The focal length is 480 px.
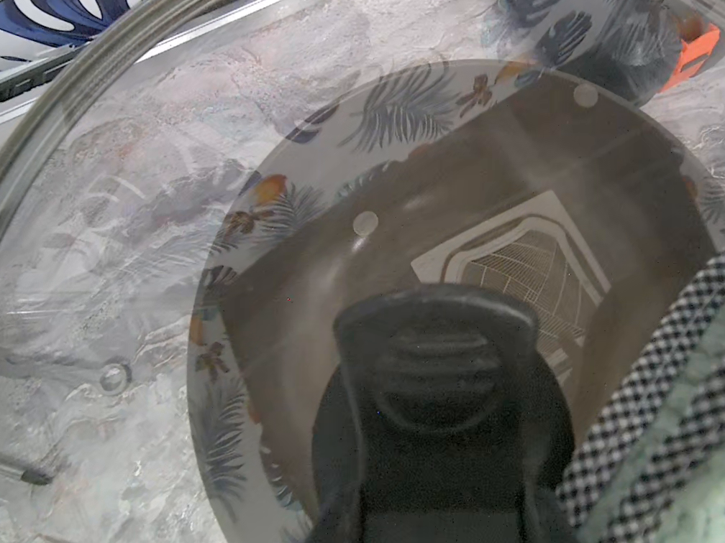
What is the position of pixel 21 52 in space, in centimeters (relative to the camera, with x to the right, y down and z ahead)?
(-28.3, -17.6, 45.9)

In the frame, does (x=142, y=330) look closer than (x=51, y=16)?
Yes

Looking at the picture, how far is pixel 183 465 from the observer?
33.9 centimetres

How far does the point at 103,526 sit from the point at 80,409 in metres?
0.072

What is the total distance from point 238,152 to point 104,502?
241 millimetres

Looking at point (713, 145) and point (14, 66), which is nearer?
point (713, 145)

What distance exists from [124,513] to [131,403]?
0.062 m

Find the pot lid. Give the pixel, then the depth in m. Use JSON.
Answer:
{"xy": [124, 225], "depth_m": 0.394}

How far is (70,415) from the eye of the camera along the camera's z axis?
0.362 m

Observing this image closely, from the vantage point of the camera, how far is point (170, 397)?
13.89 inches

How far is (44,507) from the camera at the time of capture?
1.131 ft

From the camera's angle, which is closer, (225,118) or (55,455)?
(55,455)

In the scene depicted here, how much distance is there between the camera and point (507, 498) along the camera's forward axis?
3.30 inches

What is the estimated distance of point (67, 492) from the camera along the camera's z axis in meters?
0.345

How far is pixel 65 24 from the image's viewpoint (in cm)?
44.9

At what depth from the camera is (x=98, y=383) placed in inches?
14.32

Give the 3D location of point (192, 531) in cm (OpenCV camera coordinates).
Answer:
(-9.9, 14.8, 32.7)

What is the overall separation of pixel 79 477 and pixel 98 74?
0.889 ft
